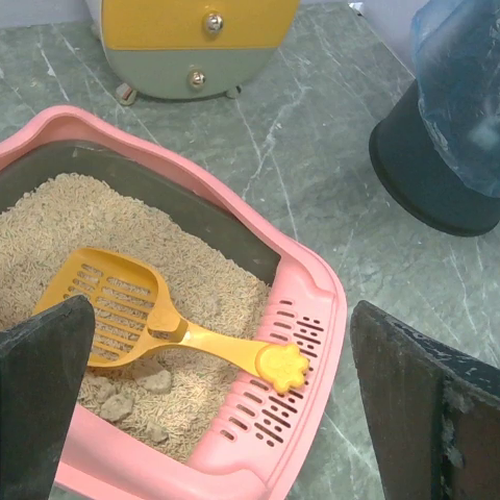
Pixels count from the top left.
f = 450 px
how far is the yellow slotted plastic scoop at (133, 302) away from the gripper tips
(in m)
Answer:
0.293
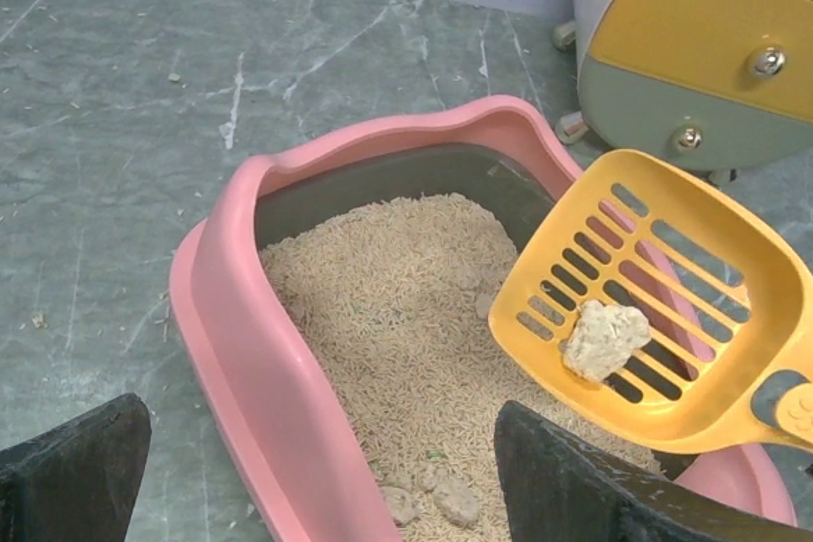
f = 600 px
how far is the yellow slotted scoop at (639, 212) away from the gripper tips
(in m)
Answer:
0.194
